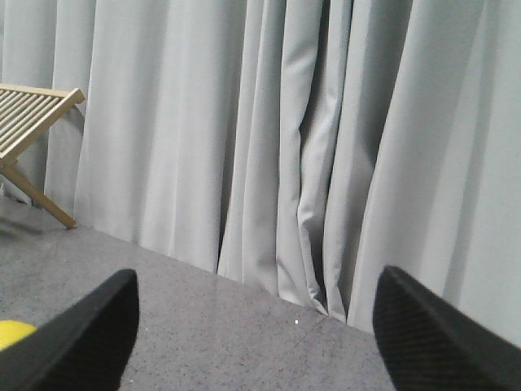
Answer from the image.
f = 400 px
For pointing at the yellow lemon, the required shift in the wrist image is down.
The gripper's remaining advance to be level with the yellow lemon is 14.8 cm.
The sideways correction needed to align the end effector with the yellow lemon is 18.5 cm to the left.
